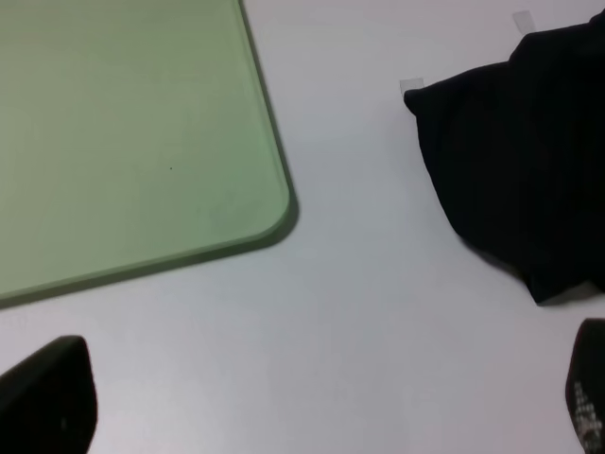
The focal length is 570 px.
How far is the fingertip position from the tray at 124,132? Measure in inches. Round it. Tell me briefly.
Around 14 inches, I'd say.
